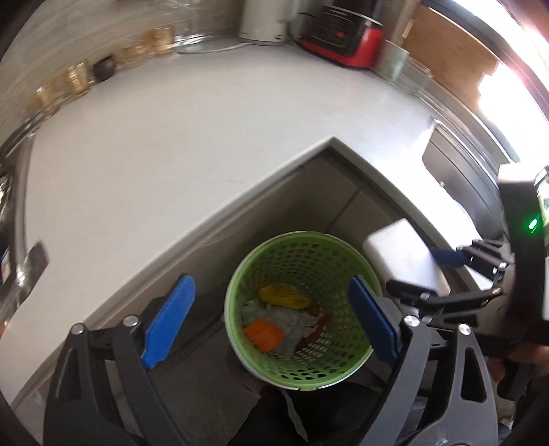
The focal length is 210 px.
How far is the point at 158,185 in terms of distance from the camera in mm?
188

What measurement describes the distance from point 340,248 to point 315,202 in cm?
9.8

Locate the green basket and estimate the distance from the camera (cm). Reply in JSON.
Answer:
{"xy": [308, 250], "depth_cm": 41.7}

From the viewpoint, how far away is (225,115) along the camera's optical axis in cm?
25.4

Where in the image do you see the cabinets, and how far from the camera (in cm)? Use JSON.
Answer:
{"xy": [308, 199], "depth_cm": 39.5}

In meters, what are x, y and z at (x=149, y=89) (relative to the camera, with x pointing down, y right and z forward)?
(-0.247, -0.224, 0.283)

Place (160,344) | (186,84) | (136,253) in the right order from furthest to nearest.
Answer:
(186,84), (136,253), (160,344)

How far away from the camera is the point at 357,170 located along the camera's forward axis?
285 millimetres

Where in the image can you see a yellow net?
(282, 296)

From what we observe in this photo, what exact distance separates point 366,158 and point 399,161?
0.068 meters

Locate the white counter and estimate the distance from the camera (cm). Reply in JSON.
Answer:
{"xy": [188, 137], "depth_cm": 22.6}

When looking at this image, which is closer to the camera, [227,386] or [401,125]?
[401,125]

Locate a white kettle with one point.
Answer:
[264,20]

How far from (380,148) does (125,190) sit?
1.102 ft

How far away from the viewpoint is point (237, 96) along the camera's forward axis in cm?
28.4

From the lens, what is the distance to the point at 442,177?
0.530m

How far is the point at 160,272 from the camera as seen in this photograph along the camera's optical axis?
19.4 centimetres

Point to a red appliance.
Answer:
(343, 37)

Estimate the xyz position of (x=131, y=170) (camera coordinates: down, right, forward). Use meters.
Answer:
(-0.059, -0.154, 0.193)

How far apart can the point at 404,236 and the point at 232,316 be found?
0.822 feet

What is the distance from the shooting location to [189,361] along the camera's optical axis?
0.743 m

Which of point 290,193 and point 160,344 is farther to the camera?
point 290,193

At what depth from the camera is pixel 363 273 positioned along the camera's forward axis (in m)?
0.361
